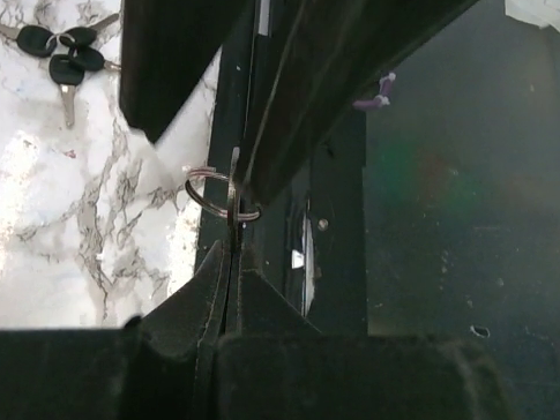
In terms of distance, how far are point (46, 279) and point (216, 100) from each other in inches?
8.24

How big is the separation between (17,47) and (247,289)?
347mm

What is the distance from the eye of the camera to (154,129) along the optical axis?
86mm

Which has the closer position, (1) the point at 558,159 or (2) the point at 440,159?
(2) the point at 440,159

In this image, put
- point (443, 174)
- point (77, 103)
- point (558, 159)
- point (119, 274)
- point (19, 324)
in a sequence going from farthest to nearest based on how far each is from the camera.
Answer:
point (558, 159), point (443, 174), point (77, 103), point (119, 274), point (19, 324)

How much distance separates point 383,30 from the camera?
7.8 centimetres

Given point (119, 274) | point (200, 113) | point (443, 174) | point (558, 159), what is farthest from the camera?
point (558, 159)

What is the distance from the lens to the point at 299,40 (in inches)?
2.48

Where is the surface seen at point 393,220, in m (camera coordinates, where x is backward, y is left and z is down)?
(-0.456, -0.111, 0.011)

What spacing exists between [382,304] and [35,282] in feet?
0.949

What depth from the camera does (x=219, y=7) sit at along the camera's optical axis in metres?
0.080

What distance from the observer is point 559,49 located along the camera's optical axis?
2.307 ft

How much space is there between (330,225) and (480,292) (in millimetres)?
184

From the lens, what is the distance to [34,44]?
344mm

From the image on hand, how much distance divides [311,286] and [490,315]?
20.9 cm

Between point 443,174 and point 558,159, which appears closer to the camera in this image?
point 443,174

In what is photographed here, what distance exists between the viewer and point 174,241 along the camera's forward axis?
353 mm

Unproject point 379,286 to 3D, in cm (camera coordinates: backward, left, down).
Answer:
(-42.4, -9.1, 7.0)

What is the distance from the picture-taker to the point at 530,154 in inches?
23.24

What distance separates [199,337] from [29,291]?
10.79 inches

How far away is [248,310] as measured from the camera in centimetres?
8.9

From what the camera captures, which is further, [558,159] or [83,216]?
[558,159]

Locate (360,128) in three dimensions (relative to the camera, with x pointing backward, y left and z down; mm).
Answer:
(-474, -84, -85)
